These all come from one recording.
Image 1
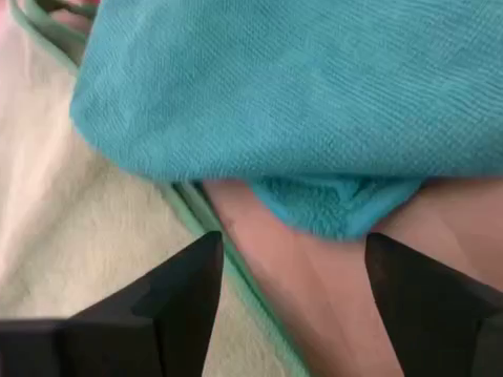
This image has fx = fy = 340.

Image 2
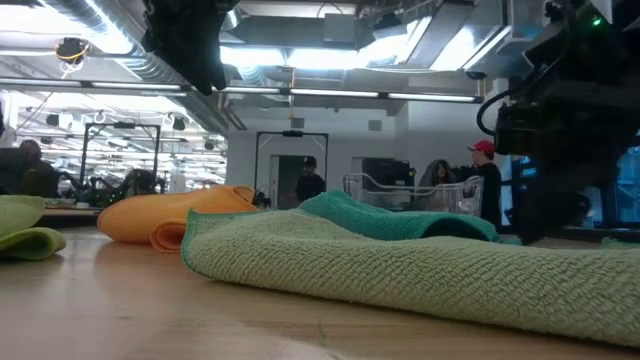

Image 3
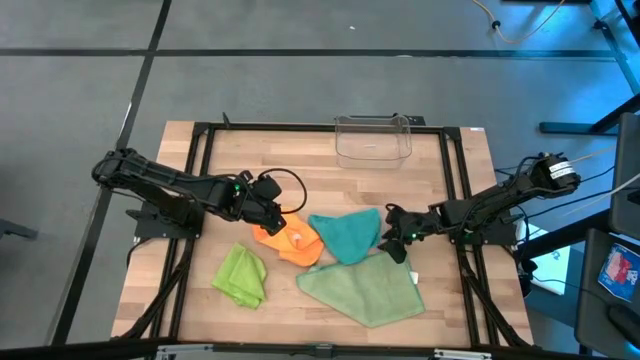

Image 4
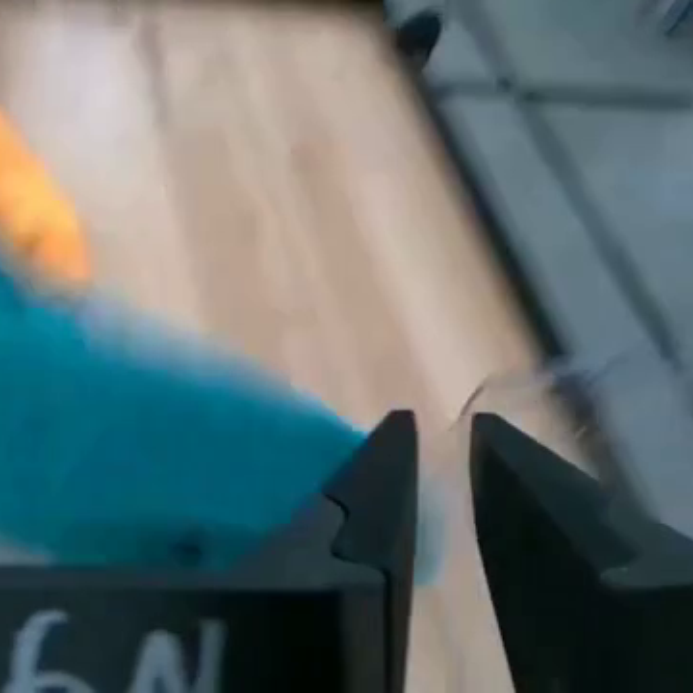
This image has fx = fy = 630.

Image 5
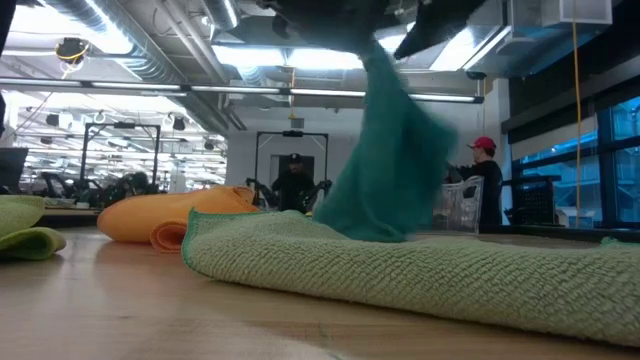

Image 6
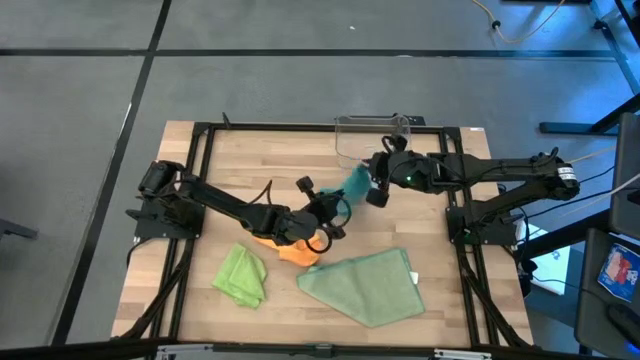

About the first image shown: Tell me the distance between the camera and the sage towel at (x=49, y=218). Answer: 19.2 centimeters
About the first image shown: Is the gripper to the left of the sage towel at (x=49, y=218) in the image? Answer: No
